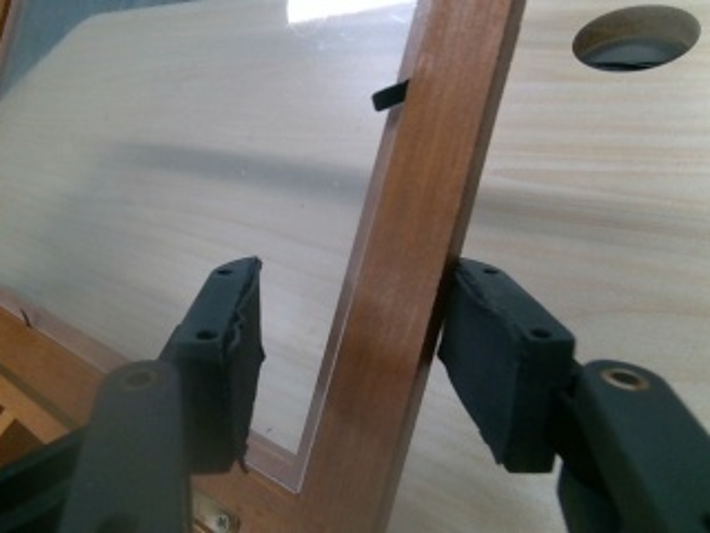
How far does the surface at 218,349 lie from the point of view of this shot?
7.0 centimeters

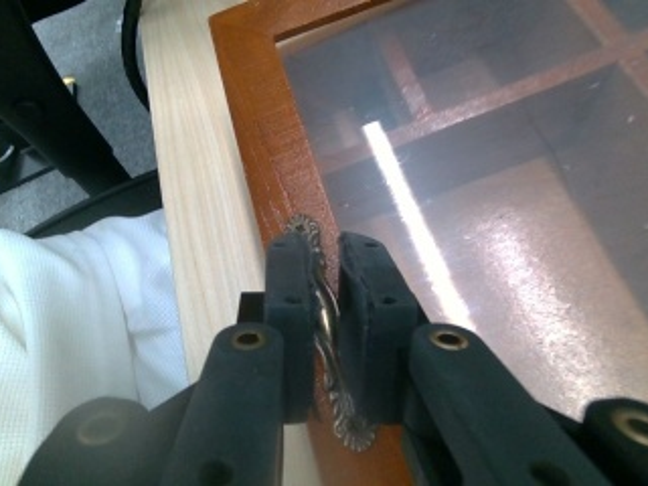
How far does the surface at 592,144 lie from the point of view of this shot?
19.8 centimeters

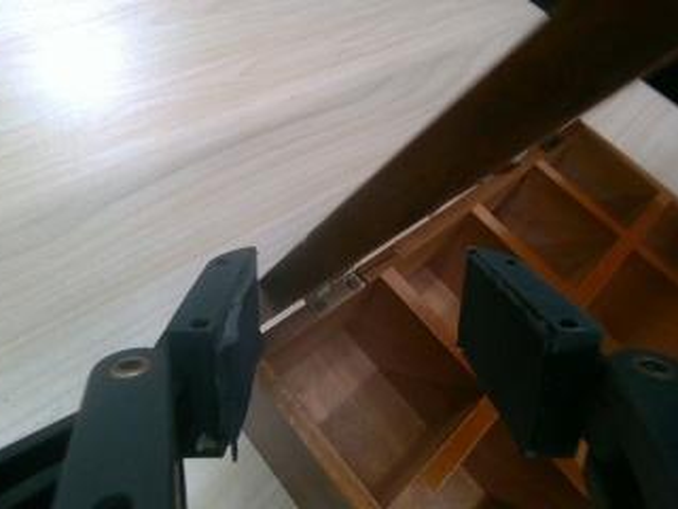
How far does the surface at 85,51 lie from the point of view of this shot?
27.0 centimeters

